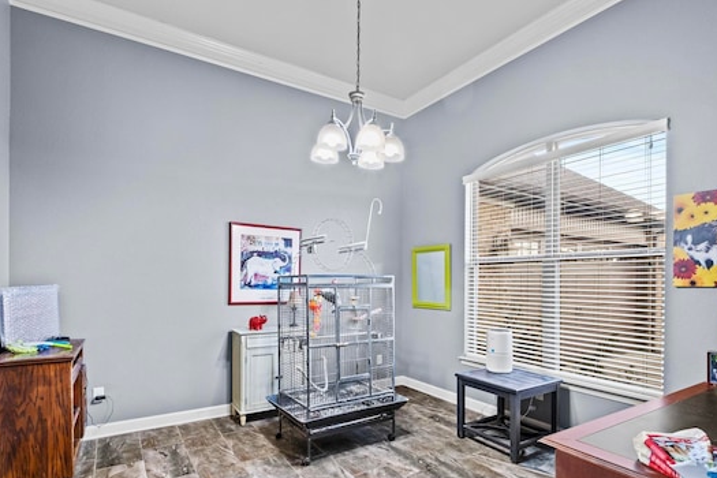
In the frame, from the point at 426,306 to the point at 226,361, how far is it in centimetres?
220

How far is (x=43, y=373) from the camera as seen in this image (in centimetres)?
252

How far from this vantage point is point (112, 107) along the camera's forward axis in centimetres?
360

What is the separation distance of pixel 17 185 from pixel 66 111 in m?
0.69

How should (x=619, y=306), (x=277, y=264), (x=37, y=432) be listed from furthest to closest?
(x=277, y=264) > (x=619, y=306) > (x=37, y=432)

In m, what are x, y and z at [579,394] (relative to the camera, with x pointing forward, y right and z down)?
(3.16, 1.69, 1.19)

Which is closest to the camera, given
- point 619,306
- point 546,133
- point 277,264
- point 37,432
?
point 37,432

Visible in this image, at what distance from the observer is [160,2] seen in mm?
3457

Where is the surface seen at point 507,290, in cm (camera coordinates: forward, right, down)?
(387, 138, 48)

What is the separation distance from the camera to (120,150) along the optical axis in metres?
3.61

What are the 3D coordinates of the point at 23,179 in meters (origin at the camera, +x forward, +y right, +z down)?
(3.24, -2.51, -0.44)

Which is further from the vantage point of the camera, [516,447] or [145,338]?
[145,338]

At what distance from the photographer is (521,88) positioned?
380 cm

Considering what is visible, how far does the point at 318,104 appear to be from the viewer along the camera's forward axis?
15.4 feet

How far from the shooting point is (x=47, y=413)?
250cm

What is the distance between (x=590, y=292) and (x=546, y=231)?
2.04ft

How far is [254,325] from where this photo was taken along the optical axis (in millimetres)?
3929

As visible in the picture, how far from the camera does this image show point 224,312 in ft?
13.1

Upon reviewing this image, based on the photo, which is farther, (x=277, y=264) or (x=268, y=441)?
(x=277, y=264)

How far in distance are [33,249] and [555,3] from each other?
4437 mm

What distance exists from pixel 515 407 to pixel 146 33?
4.22 meters

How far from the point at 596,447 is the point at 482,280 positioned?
9.32 feet
